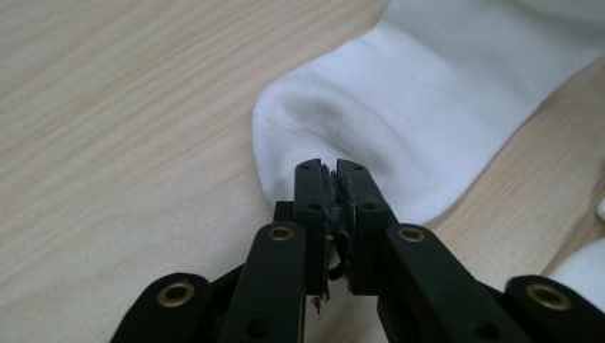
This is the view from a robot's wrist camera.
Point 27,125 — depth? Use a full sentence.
From the viewpoint of this photo, point 27,125 is 5.1 in away.
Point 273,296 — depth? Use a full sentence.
From the viewpoint of this photo, point 273,296 is 2.1 in away.
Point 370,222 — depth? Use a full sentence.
From the viewpoint of this photo, point 370,222 is 2.9 in away.
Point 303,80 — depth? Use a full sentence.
From the viewpoint of this photo, point 303,80 is 4.7 in away.
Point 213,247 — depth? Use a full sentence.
From the viewpoint of this photo, point 213,247 is 4.3 in away.
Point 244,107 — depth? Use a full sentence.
From the viewpoint of this photo, point 244,107 is 5.3 in away.
